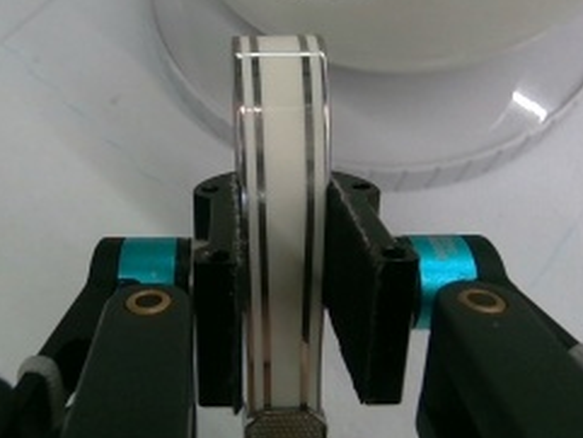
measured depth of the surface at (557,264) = 17.5 centimetres.
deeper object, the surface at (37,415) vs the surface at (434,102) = The surface at (434,102).
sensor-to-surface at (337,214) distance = 9.3 centimetres.
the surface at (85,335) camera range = 7.2 centimetres.
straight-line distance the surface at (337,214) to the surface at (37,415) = 5.6 centimetres.
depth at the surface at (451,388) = 7.2 centimetres.
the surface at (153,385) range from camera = 5.5 centimetres.
